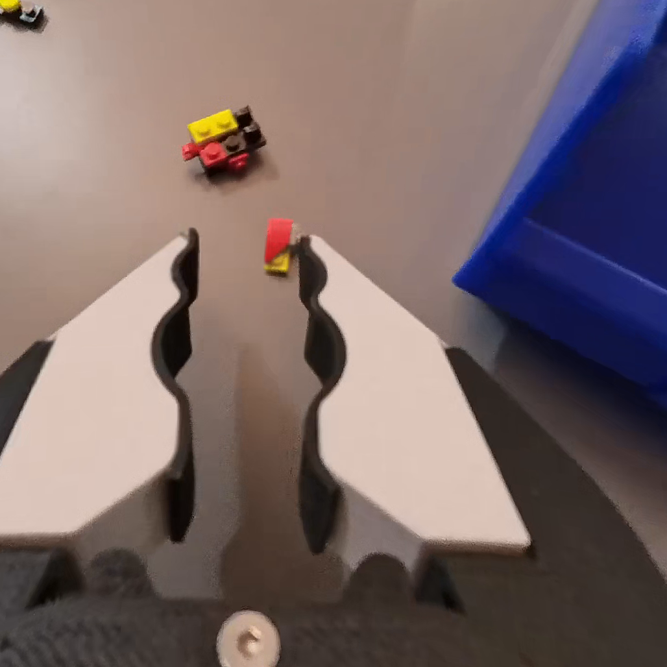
Operator: Camera-to-point (314,179) range, in millimetres?
Robot: 193
Operator: Camera-to-point (592,515) range, in millimetres?
Robot: 74
Operator: Camera-to-point (529,388) range, in millimetres?
Robot: 188
